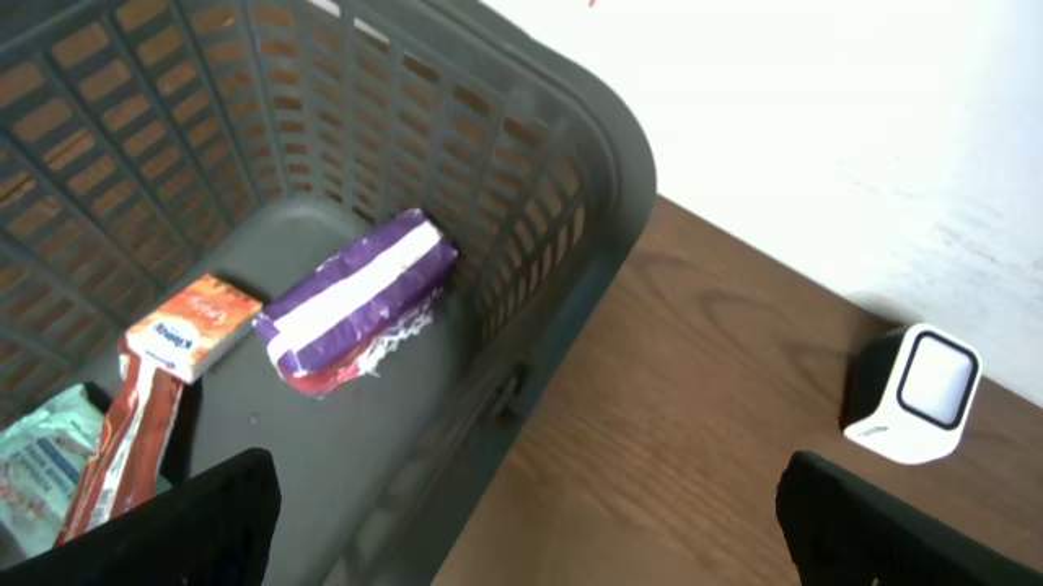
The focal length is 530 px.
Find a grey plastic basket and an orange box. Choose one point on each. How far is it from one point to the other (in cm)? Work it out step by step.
Grey plastic basket: pixel (201, 111), depth ~ 34.4 cm
Orange box: pixel (183, 336), depth ~ 36.6 cm
Gap across the image ~ 15.2 cm
Depth gap = 36.6 - 34.4 = 2.2 cm
Total distance = sqrt(gap across the image**2 + depth gap**2) = sqrt(15.2**2 + 2.2**2) = 15.4 cm
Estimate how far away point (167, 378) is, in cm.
37.0
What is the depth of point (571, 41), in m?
0.514
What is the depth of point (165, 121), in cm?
32.4
